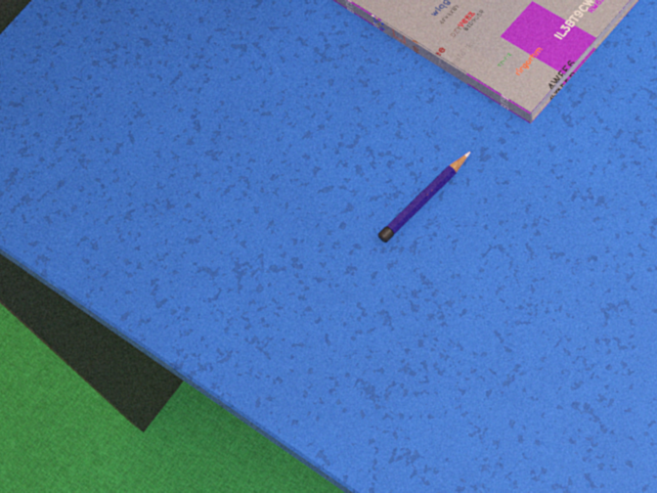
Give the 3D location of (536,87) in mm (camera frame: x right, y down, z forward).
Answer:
(146, -111, 817)

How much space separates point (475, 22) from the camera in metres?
0.850

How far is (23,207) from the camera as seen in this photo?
0.864 metres

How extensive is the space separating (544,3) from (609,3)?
0.153 feet

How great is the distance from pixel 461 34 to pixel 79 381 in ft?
3.102

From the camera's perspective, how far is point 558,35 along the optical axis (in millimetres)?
833

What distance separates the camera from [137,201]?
2.788ft

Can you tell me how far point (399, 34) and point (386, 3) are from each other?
2.8 cm

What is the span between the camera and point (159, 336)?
800 mm

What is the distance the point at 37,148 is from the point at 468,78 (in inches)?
12.80

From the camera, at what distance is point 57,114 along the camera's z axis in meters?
0.896

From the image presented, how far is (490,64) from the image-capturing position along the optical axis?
832 mm

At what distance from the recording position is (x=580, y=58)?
2.724ft

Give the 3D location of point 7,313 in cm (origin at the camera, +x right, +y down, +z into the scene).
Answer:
(-45.6, 9.5, 168.0)

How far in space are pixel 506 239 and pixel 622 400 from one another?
0.439ft

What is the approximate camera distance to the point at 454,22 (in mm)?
853

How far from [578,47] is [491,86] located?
0.224 feet

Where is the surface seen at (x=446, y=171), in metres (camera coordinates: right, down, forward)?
(0.081, -0.052, 0.808)
